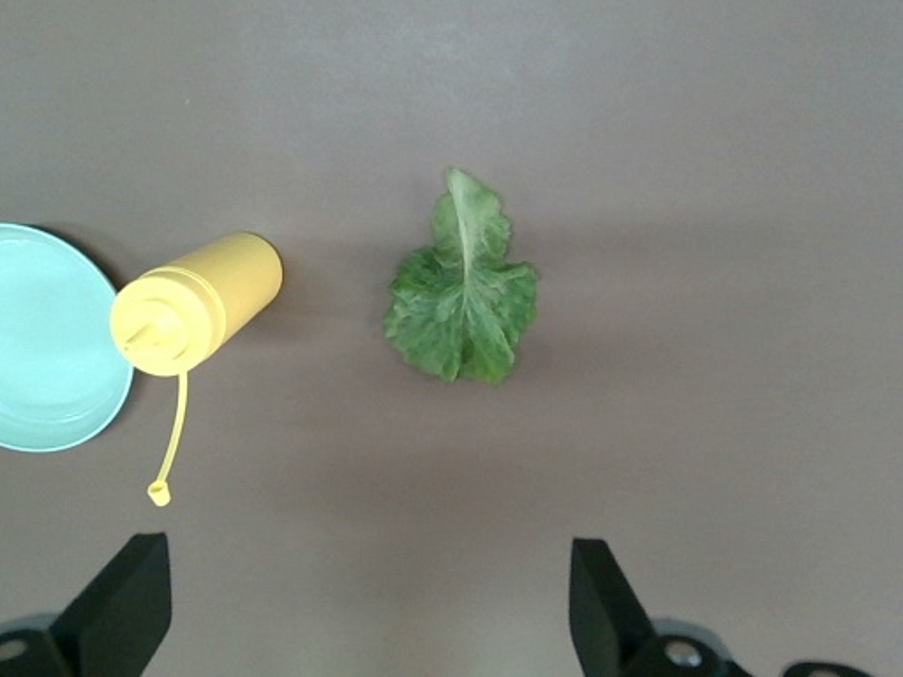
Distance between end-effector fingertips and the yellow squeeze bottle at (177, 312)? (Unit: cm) 27.1 cm
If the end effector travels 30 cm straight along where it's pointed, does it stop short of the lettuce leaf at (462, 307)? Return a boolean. true
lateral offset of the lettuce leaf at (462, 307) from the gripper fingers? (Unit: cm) 4.7 cm right
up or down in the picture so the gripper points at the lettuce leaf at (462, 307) up
